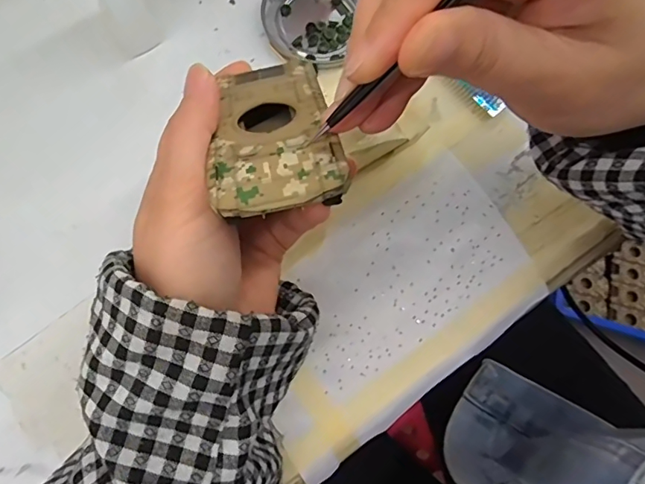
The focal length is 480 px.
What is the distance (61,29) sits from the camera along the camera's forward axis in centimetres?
31.0

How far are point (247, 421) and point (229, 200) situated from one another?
0.078 metres

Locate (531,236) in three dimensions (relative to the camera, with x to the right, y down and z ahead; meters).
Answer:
(0.128, -0.004, 0.319)

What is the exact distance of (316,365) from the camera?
0.926ft

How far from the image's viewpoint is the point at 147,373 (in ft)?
0.523

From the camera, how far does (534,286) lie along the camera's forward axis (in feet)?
1.025

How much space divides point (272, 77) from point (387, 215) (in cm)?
12.7

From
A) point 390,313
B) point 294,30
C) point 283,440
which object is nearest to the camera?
point 283,440

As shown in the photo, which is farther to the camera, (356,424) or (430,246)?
(430,246)

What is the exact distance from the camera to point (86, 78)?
30.5 cm

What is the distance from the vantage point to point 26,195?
28.6 centimetres

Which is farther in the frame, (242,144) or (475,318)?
(475,318)

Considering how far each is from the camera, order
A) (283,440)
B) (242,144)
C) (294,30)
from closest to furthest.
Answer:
(242,144) → (283,440) → (294,30)

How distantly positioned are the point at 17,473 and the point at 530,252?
32.4 centimetres

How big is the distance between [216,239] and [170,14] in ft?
0.765

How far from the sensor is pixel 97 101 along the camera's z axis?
0.304 m

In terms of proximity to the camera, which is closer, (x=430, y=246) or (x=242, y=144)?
(x=242, y=144)

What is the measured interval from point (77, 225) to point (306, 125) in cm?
18.0

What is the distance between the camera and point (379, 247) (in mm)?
304

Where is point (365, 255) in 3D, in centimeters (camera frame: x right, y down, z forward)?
(2.5, 0.8, 30.2)

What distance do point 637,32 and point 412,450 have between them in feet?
1.756

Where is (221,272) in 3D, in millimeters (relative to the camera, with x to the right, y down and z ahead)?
(-37, 11, 172)

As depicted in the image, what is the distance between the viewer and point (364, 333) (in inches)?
11.45
